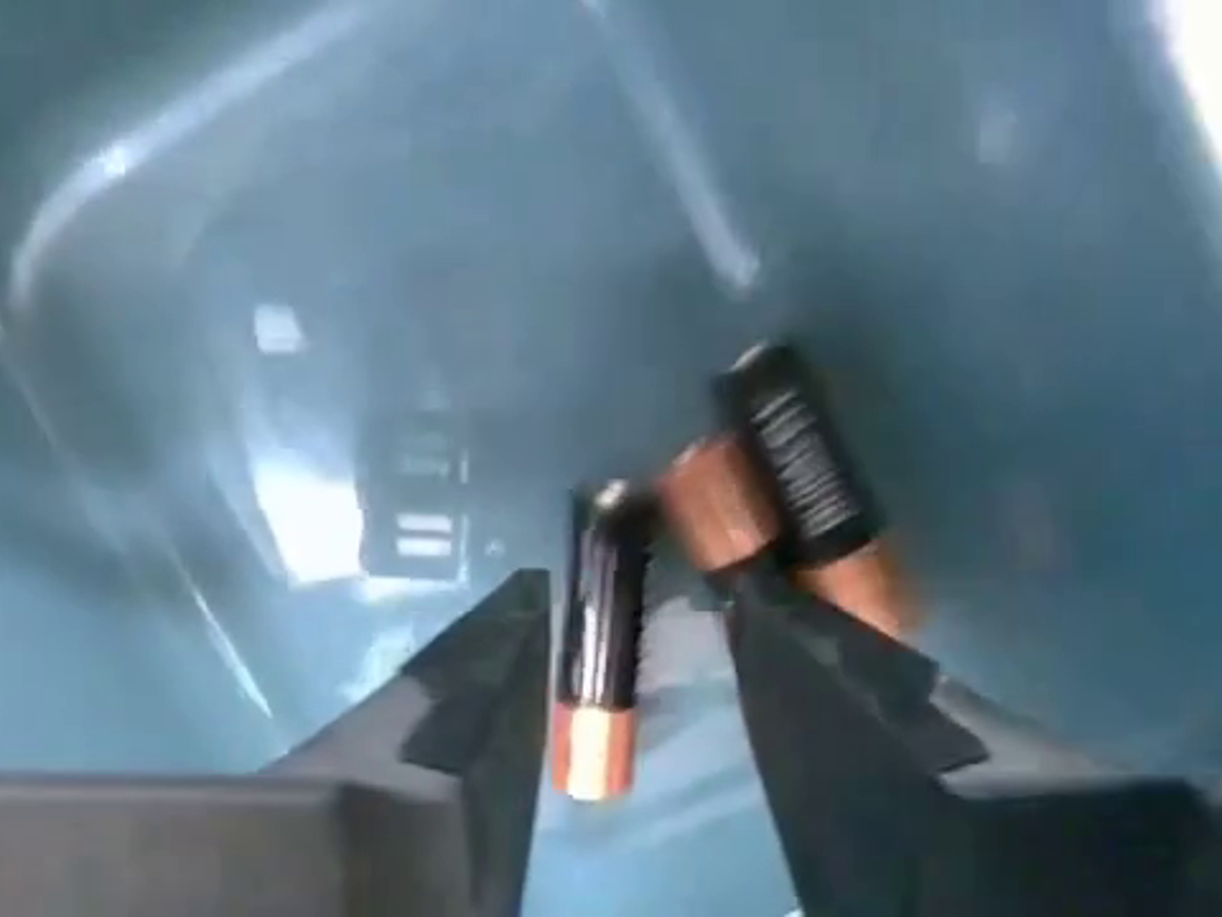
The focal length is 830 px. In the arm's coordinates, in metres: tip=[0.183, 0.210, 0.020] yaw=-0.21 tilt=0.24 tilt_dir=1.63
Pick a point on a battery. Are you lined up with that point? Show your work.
Battery: pixel (599, 640)
Going straight down, the gripper lands at: (651, 571)
Offset right in the image ≈ -0.008 m
Offset up in the image ≈ -0.010 m
Image right, in the arm's axes = (cos(yaw), sin(yaw)) = (cos(-0.21), sin(-0.21)) = (0.978, -0.208)
Image up, in the arm's axes = (-sin(yaw), cos(yaw)) = (0.208, 0.978)
Move = offset right * image right + offset up * image up = -0.008 * (0.978, -0.208) + (-0.010) * (0.208, 0.978) = (-0.010, -0.008) m
New position = tip + move = (0.183, 0.210) + (-0.010, -0.008) = (0.173, 0.202) m
Length of the move = sqrt((-0.010)^2 + (-0.008)^2) = 0.013 m
Lined up (within 0.02 m)? 0.013 < 0.02, so yes
